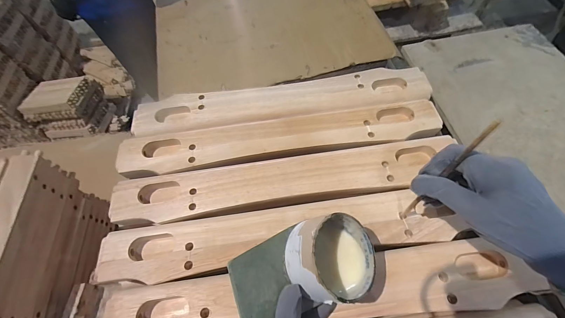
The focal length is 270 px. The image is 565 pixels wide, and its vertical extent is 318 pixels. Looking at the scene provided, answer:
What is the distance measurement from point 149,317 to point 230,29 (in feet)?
2.58

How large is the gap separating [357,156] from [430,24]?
0.91m

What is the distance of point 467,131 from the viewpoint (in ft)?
1.44

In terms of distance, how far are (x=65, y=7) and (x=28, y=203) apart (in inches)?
40.12

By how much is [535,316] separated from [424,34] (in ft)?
3.23

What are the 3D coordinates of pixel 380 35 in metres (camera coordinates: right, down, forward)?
(0.284, -0.357, 0.774)

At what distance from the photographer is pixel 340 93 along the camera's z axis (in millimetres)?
447

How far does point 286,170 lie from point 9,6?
7.385 ft

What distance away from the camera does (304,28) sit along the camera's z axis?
32.10 inches

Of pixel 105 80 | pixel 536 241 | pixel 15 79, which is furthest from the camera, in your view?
pixel 105 80

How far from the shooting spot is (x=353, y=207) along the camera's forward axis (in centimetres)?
34.2

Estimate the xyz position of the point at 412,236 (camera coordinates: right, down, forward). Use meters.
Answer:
(0.157, 0.093, 0.323)

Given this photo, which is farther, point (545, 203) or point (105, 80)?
point (105, 80)

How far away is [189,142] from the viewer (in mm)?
413

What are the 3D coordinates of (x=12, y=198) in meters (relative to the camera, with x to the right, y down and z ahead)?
(-0.420, 0.061, 0.414)

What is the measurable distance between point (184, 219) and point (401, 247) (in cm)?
27.5

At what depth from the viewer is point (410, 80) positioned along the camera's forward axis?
45.3cm

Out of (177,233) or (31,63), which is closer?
(177,233)

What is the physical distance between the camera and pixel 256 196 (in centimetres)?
36.0

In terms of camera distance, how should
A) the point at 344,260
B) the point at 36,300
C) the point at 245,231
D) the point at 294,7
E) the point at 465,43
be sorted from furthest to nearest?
the point at 294,7, the point at 465,43, the point at 36,300, the point at 245,231, the point at 344,260

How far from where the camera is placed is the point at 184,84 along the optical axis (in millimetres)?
717

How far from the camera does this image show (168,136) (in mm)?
426

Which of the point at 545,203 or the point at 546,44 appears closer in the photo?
the point at 545,203
